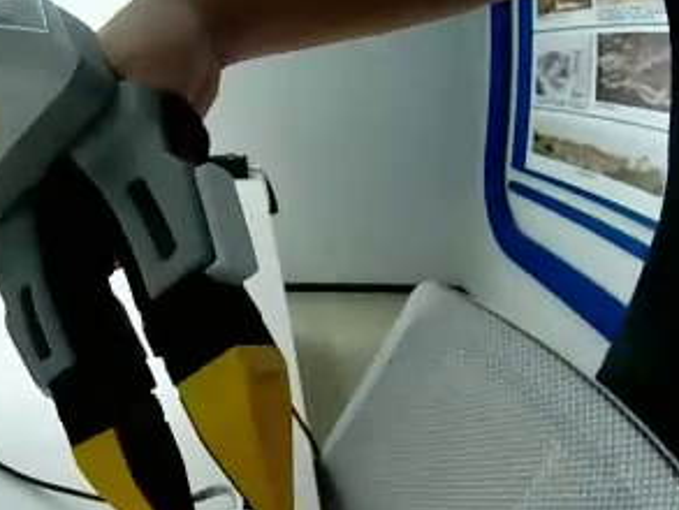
Prompt: Depth ordering question: the point at <441, 205> in front of the point at <237, 12> relative to the camera?
Response: no

Prompt: Work out which of the point at <68, 26> and the point at <531, 12> is closer to the camera.
Response: the point at <68, 26>

Prompt: Estimate depth: the point at <121, 506>. Report lengths in millimeters.
Response: about 117mm

Prompt: Check if the point at <186, 151> is closer to camera than the point at <582, 228>.
Response: yes

Prompt: What's the spatial distance between the point at <68, 26> and the point at <441, 205>? Report lengths in millimeters.
Response: about 2503mm

